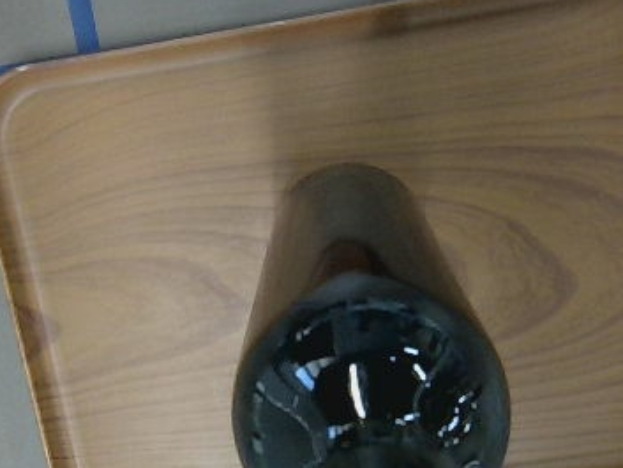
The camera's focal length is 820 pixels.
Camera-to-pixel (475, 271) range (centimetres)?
36.3

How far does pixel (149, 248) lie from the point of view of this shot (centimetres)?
37.2

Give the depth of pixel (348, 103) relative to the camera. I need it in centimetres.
35.9

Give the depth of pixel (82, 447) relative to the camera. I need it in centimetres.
38.6

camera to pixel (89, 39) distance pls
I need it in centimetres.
36.5

